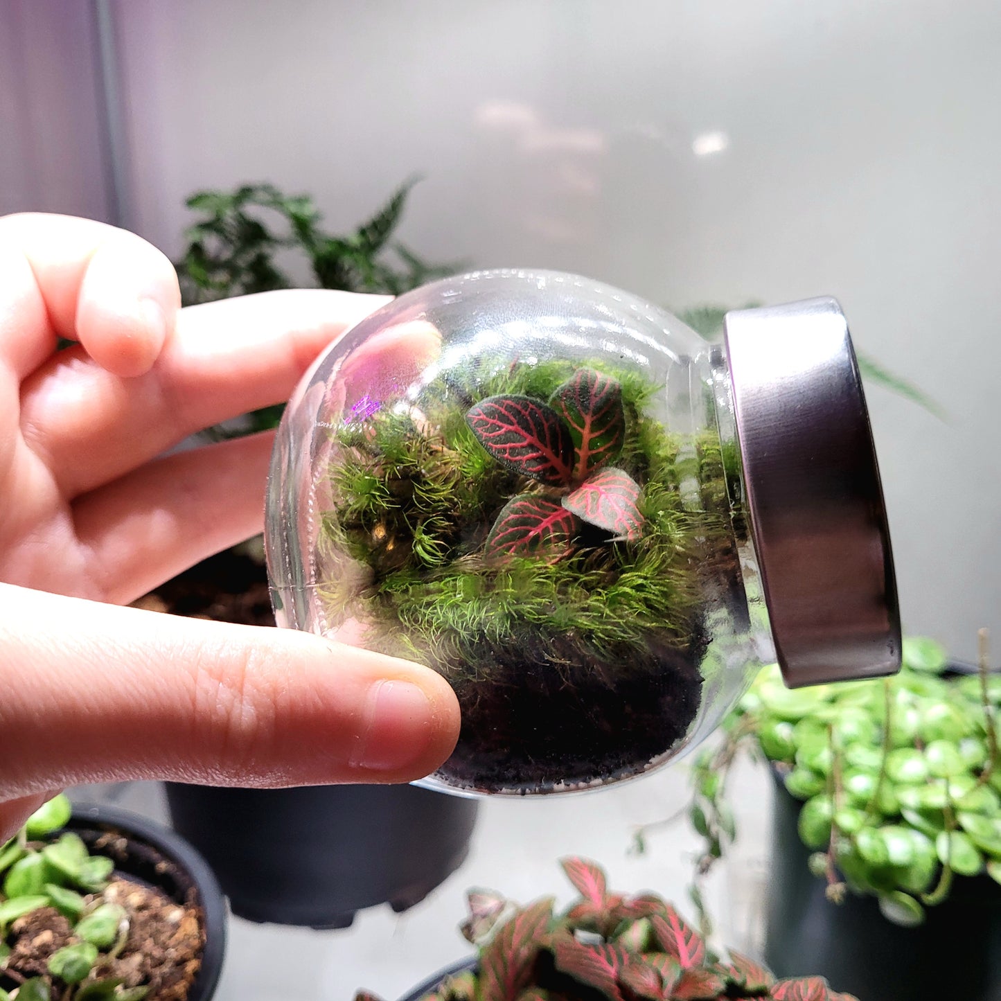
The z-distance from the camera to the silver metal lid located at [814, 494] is 15.4 centimeters.
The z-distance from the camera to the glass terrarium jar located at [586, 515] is 16.1 centimeters.
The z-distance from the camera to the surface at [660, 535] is 16.6 centimeters.
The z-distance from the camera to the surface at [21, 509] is 23.1 centimeters.
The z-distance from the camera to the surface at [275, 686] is 15.8 centimeters.
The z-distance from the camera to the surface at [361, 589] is 17.5 centimeters.
